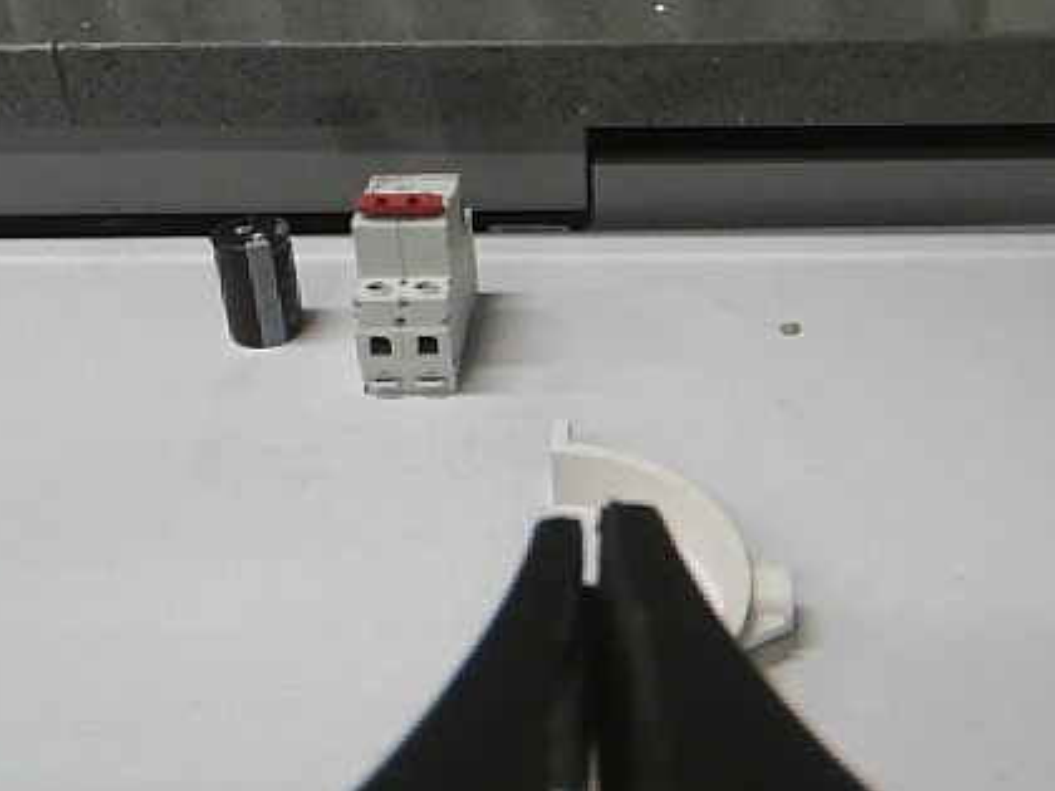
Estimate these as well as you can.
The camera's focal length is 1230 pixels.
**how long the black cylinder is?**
I'd guess 5.2cm.

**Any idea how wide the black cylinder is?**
2.8cm or so.

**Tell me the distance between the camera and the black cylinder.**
Approximately 47.9cm.

